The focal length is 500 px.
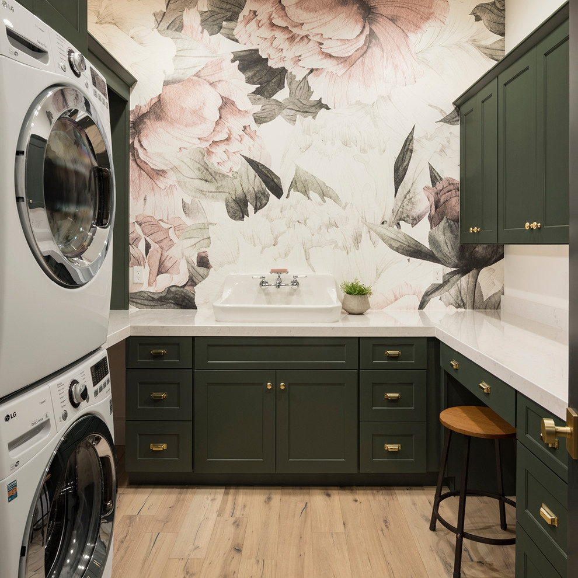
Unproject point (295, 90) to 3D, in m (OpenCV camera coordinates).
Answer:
(0.04, -1.28, 3.21)

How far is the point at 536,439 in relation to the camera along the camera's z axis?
4.99 feet

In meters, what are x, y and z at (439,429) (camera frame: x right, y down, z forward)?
(0.82, 0.76, 2.71)

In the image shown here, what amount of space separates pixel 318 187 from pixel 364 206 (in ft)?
1.07

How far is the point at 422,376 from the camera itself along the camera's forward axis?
8.91ft

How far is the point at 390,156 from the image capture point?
3.23 m

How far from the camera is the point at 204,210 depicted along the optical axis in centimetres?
324

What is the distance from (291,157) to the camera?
10.6 ft

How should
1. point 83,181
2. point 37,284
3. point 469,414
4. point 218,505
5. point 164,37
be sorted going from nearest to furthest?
point 37,284, point 83,181, point 469,414, point 218,505, point 164,37

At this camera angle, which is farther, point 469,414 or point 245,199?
point 245,199

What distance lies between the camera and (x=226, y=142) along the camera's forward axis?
10.6 feet

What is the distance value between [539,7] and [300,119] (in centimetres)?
146

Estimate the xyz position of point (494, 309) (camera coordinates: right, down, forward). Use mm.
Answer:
(1346, 136, 3264)

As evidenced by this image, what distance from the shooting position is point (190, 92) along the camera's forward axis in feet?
10.6

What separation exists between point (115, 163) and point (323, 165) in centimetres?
133

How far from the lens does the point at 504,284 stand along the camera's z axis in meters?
3.24

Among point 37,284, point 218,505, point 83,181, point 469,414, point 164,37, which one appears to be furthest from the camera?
point 164,37

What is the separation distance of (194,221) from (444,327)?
5.54ft

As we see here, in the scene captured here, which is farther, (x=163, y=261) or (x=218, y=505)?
(x=163, y=261)

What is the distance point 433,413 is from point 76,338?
2017mm

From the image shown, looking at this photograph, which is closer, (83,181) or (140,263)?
(83,181)

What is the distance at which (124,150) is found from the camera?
3.21m

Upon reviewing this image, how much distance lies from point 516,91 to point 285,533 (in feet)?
7.64
